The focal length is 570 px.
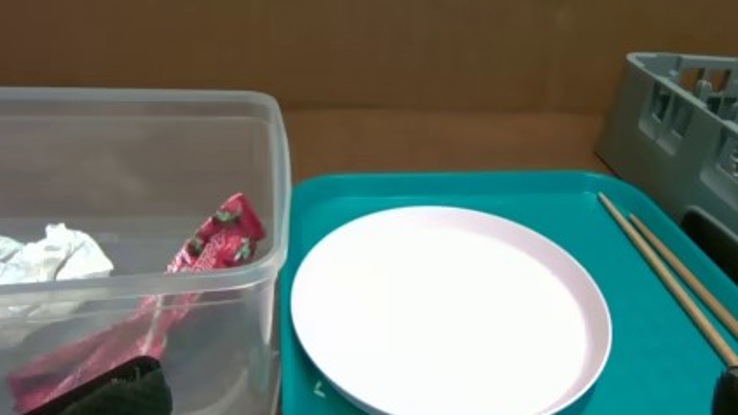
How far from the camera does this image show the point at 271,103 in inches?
13.61

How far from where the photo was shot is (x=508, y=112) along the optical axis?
0.636 m

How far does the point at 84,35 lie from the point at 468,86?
14.99 inches

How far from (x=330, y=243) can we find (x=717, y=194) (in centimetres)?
28.8

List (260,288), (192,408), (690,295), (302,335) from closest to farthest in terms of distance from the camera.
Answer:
1. (260,288)
2. (192,408)
3. (302,335)
4. (690,295)

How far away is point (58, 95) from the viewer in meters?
0.349

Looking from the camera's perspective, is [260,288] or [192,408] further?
[192,408]

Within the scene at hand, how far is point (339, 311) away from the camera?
33.4 cm

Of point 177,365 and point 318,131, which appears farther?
point 318,131

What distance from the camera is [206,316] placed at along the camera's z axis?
8.73 inches

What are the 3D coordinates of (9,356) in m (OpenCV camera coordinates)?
(-0.127, 0.053, 0.220)

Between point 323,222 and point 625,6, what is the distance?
16.75 inches

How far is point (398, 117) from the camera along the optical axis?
601mm

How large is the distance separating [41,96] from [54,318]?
18.8 centimetres

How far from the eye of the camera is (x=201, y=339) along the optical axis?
0.749ft

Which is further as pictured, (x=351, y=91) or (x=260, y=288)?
(x=351, y=91)

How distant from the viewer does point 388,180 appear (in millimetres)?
457

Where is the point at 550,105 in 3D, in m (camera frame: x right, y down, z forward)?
(0.214, -0.120, 0.643)

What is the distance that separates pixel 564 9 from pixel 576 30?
0.029 meters

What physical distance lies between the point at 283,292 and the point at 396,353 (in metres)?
0.081

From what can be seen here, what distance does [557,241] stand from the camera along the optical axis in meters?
0.417

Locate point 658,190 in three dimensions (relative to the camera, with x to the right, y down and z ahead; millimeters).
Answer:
(250, -14, 462)

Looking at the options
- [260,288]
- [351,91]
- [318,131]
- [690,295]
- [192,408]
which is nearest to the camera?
[260,288]
